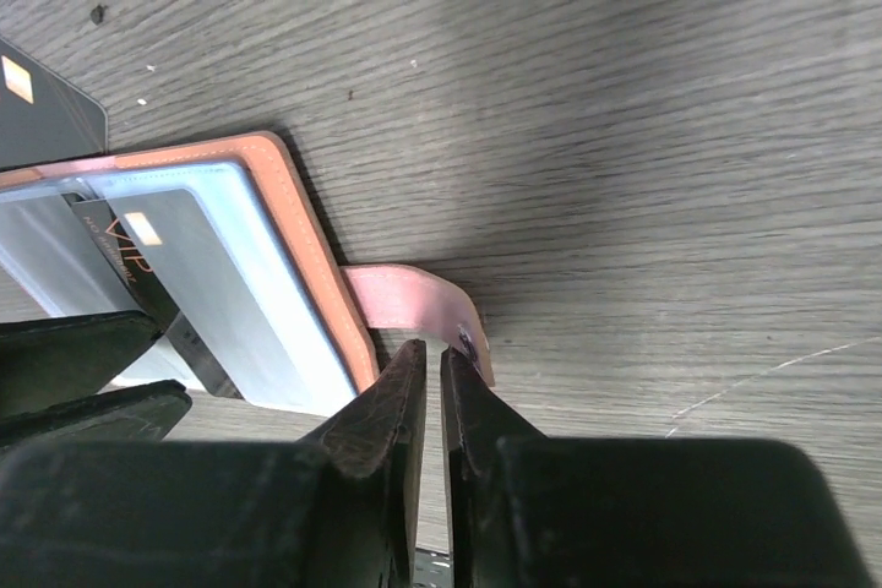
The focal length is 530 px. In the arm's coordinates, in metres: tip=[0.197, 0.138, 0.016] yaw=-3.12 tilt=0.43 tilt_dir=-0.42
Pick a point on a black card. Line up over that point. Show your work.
Black card: pixel (30, 121)
Spot straight below the gripper: (441, 339)
Error right in the image ~ -0.131 m
Error up in the image ~ 0.048 m
Image right, in the arm's axes = (cos(yaw), sin(yaw)) = (cos(-3.12), sin(-3.12)) = (-1.000, -0.022)
Image up, in the arm's axes = (-sin(yaw), cos(yaw)) = (0.022, -1.000)
Move = error right * image right + error up * image up = -0.131 * (-1.000, -0.022) + 0.048 * (0.022, -1.000) = (0.132, -0.045) m
New position = tip + move = (0.197, 0.138) + (0.132, -0.045) = (0.329, 0.093) m
Length of the move = sqrt(0.132**2 + (-0.045)**2) = 0.139 m
Lined up before the move (within 0.02 m)? 0.139 >= 0.02, so no
